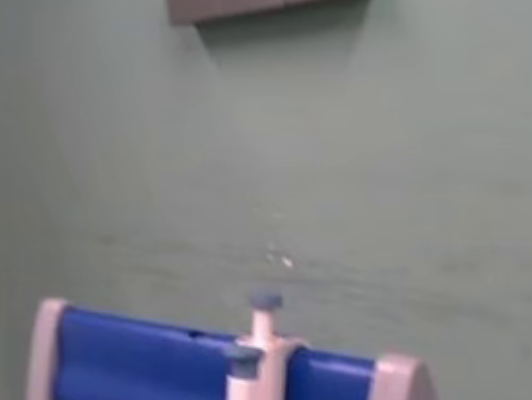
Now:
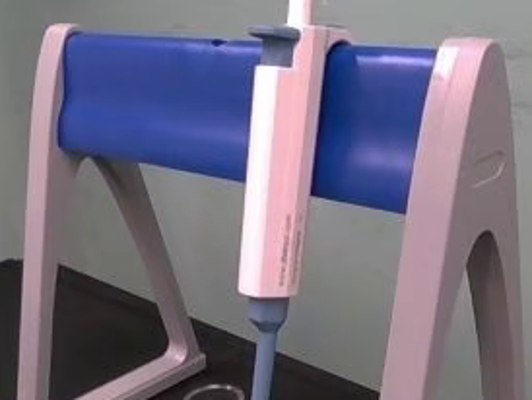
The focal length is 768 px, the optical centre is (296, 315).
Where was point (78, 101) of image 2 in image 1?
[71, 369]
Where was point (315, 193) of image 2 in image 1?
out of view
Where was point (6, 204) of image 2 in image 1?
out of view
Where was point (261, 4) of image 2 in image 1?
[220, 215]
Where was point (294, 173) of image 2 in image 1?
out of view
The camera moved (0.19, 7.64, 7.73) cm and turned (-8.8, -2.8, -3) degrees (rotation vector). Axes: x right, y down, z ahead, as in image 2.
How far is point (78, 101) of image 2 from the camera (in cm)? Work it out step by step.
Same point in image 1: (71, 369)
Lens distortion: small
Corrected for the turn = (71, 369) rotated by (8.8, 2.8, 3) degrees = (111, 240)
Parallax in y = 240 - 101 = 139 px
Pixels from centre = 240 - 315 = -75 px
Depth = (focal length * move down - pixels from centre * move ahead) / parallax = (768 * 7.64 - (-75) * 7.73) / 139 = (5867.52 - (-579.75)) / 139 = 6447.27 / 139 = 46.4 cm
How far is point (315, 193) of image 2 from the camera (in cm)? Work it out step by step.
Same point in image 1: out of view, so can't triangulate
Depth by eye ~ 35.5 cm
